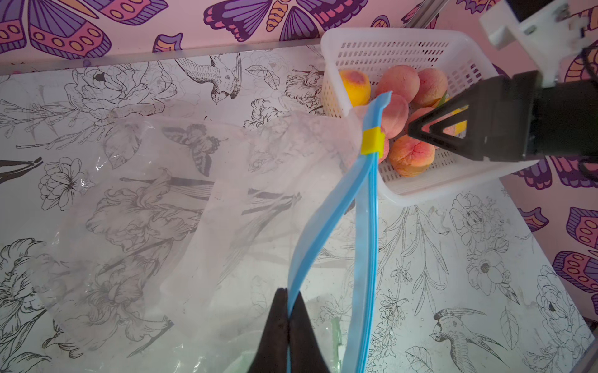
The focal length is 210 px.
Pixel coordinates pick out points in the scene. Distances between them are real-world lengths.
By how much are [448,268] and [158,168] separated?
490 mm

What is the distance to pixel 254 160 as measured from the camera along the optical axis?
0.33 m

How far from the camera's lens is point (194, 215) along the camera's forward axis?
28.7 centimetres

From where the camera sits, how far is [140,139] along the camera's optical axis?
0.30 m

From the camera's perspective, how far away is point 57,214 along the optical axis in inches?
9.79

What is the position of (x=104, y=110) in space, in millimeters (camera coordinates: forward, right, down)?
(296, -261, -95)

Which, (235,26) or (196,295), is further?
(235,26)

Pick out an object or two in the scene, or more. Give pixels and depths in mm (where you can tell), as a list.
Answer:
- clear zip-top bag (155,210)
- worktop (453,258): 372 mm
- yellow slider (372,140)
- blue zipper strip (323,226)

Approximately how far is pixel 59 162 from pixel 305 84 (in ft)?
1.26

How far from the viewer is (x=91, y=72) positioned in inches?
12.09

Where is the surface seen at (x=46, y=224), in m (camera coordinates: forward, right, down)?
(0.243, -0.283, 0.046)

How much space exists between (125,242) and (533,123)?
0.43m

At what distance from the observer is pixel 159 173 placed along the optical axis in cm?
29.1

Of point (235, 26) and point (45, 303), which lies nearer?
point (45, 303)

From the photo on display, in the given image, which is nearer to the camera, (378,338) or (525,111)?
(525,111)

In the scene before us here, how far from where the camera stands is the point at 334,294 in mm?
303

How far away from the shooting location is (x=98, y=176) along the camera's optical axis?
271 millimetres

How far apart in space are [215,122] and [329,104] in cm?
19.3
